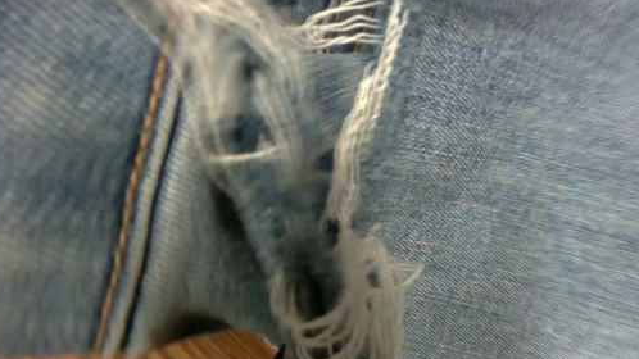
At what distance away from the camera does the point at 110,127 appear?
111 millimetres

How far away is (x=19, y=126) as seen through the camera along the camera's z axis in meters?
0.106

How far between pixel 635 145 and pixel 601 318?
0.055 metres

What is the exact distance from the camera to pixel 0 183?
0.107 meters

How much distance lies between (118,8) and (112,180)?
0.045 m

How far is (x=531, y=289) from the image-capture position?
0.124 m

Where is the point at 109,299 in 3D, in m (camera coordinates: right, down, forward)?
(-0.057, 0.033, 0.114)

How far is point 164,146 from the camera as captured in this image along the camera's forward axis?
0.111 meters

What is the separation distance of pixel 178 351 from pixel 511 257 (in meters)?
0.103

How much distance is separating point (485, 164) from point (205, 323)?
0.094 metres

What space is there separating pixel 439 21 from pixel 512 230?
6.5cm

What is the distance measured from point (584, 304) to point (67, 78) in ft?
0.530

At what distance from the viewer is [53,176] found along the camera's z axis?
0.109 meters

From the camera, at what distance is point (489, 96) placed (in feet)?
0.395

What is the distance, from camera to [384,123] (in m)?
0.118

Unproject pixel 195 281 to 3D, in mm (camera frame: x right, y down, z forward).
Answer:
(-34, 28, 116)

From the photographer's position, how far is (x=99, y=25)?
109mm

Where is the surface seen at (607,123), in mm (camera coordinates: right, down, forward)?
(88, -17, 124)
